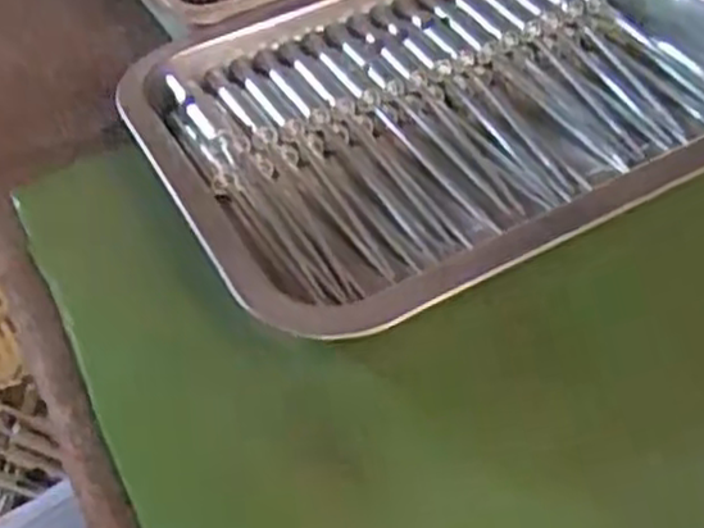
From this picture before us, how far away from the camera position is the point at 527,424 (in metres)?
0.313

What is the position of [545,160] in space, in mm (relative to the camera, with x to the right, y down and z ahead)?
(82, -44, 392)

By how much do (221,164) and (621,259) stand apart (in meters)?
0.161

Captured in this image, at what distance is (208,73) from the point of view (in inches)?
16.04

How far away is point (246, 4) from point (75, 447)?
212 millimetres

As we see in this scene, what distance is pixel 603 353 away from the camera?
0.328 meters

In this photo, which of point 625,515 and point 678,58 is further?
point 678,58

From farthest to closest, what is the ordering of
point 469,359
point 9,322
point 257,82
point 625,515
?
point 9,322, point 257,82, point 469,359, point 625,515

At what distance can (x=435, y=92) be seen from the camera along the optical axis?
1.349 feet

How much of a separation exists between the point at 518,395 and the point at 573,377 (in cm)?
2.1

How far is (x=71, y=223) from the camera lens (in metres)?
0.381

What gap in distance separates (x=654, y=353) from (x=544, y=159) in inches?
4.09

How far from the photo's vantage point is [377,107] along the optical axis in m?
0.401

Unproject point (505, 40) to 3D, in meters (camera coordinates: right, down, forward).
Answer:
(0.070, -0.103, 0.419)

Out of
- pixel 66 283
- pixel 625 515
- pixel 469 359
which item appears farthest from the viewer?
pixel 66 283

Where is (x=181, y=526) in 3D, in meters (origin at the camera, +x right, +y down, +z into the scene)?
(-0.054, 0.082, 0.288)

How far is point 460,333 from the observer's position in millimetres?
334

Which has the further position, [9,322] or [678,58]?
[9,322]

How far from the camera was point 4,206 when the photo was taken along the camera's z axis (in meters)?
0.393

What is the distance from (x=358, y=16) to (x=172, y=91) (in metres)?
0.107

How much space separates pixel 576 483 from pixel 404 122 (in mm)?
176

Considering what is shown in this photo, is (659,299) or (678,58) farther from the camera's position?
(678,58)

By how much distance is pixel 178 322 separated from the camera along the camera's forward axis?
13.20 inches
